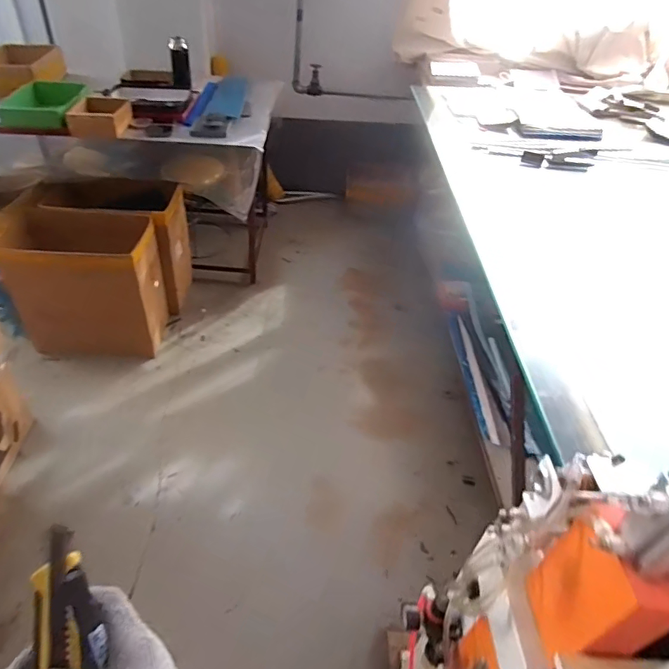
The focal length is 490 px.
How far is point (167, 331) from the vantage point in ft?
6.41

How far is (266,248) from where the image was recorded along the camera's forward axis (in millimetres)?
2317

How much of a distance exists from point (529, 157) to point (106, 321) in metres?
1.60

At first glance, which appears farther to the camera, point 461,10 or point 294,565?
point 461,10

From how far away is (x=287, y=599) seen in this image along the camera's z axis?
136.4 cm

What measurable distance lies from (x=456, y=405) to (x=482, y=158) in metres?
0.89

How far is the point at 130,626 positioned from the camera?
0.35 metres

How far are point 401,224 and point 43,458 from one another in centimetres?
177.4

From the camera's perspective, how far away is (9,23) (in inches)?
73.39

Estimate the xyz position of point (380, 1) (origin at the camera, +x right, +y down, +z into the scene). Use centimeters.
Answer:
(19.9, -145.2, 203.1)

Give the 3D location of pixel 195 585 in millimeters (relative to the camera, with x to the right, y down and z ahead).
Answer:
(-379, 670, 1355)

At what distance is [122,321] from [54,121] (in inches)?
28.30

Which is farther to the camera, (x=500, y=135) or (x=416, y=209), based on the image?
(x=416, y=209)

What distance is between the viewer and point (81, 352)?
1.77 metres

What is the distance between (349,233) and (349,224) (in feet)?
0.27

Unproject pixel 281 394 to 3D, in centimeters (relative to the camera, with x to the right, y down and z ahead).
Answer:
(-19.8, 20.9, 178.3)

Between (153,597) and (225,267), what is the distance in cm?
138.4

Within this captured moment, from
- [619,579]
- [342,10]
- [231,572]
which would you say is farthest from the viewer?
[342,10]

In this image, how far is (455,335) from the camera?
6.291ft

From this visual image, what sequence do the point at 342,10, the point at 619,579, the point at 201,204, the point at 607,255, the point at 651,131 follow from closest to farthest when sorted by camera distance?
the point at 619,579 < the point at 607,255 < the point at 651,131 < the point at 342,10 < the point at 201,204

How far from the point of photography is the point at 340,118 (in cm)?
237.3

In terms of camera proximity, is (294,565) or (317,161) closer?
(294,565)

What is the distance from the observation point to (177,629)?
1.28 metres
